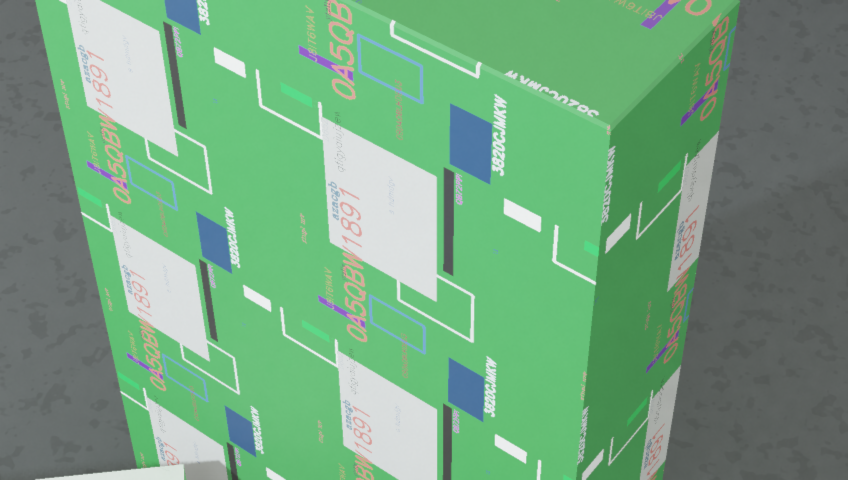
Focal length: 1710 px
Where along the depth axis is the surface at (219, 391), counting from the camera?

54.5 cm

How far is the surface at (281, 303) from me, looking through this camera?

48.5 cm

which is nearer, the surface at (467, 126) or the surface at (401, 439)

the surface at (467, 126)

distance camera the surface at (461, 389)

45.2 cm

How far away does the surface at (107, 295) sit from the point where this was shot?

55.4 cm

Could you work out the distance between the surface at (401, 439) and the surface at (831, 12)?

45.0 cm

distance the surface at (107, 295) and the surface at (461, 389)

15.3 cm

